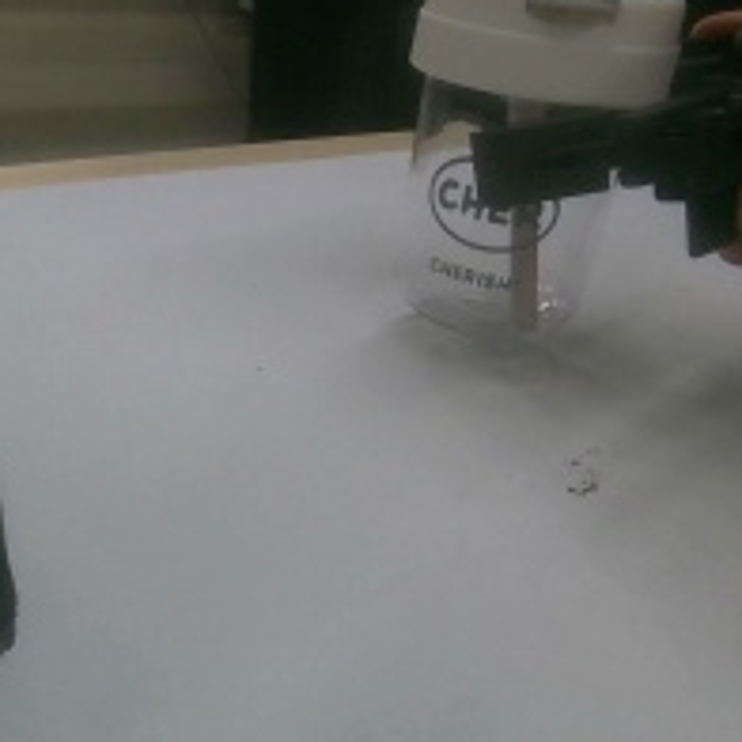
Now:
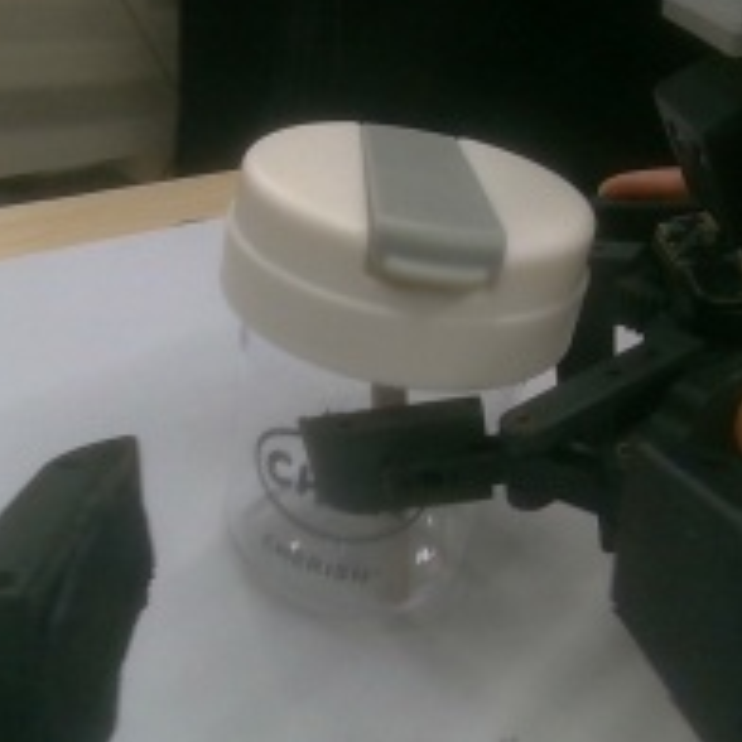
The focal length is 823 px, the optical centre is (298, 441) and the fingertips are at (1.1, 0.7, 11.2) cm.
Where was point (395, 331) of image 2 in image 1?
[544, 54]
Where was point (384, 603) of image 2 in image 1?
[516, 330]
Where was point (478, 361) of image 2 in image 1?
[603, 80]
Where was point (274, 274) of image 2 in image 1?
[456, 26]
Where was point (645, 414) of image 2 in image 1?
[722, 99]
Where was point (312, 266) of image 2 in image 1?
[486, 11]
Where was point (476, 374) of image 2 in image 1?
[602, 91]
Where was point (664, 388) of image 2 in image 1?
[735, 80]
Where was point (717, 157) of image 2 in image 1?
out of view
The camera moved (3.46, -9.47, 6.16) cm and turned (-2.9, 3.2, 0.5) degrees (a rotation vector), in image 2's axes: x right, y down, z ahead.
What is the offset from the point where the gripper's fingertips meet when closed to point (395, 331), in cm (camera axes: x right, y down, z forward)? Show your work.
Match in image 1: (544, 54)
Lens distortion: small
With the camera's turn undone = (544, 54) rotated by (2.9, -3.2, -0.5) degrees = (497, 6)
Disparity in y = 6 - 331 = -325 px
Pixels from centre = 6 - 441 = -435 px
Depth = (focal length · move down - pixels from centre · move ahead) / disparity = (823 · (-9.47) - (-435) · 6.16) / (-325) = (-7793.81 - (-2679.6)) / (-325) = -5114.21 / (-325) = 15.7 cm
Right of the camera = (x - centre x) · depth / focal length = (395 - 298) · 15.7 / 823 = 1.9 cm
Down from the camera = (y - centre y) · depth / focal length = (331 - 441) · 15.7 / 823 = -2.1 cm
Offset = (right, down, depth) - fingertips = (1.9, -2.1, 15.7) - (1.1, 0.7, 11.2) = (0.8, -2.8, 4.5) cm
If I closed now, would that point be between the fingertips? no
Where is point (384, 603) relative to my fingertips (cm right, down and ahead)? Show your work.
Match in image 1: (516, 330)
Lens distortion: small
With the camera's turn undone = (516, 330) rotated by (2.9, -3.2, -0.5) degrees = (468, 287)
Disparity in y = 287 - 603 = -316 px
Pixels from centre = 287 - 441 = -154 px
Depth = (focal length · move down - pixels from centre · move ahead) / disparity = (823 · (-9.47) - (-154) · 6.16) / (-316) = (-7793.81 - (-948.64)) / (-316) = -6845.17 / (-316) = 21.7 cm
Right of the camera = (x - centre x) · depth / focal length = (384 - 298) · 21.7 / 823 = 2.3 cm
Down from the camera = (y - centre y) · depth / focal length = (603 - 441) · 21.7 / 823 = 4.3 cm
Offset = (right, down, depth) - fingertips = (2.3, 4.3, 21.7) - (1.1, 0.7, 11.2) = (1.2, 3.6, 10.5) cm
If I closed now, would that point be between the fingertips? no
